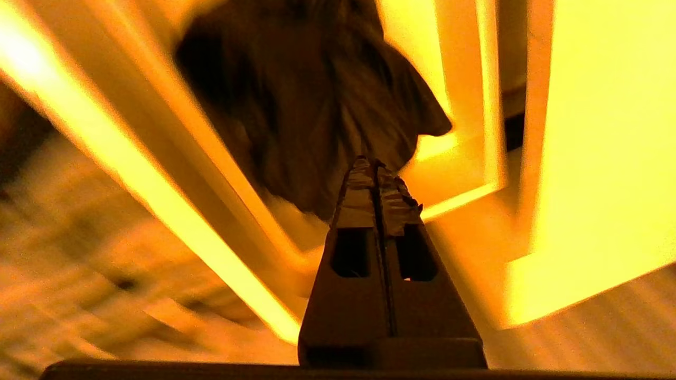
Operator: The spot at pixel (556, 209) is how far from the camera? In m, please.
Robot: ~0.233 m
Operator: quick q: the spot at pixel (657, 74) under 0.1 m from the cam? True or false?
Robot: false
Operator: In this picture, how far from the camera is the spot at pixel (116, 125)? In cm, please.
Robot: ~16.0 cm
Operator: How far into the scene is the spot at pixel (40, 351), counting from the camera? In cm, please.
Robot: ~71.1 cm
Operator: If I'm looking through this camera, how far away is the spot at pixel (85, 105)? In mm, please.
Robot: ~153 mm
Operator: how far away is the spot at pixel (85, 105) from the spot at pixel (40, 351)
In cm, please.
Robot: ~84.5 cm
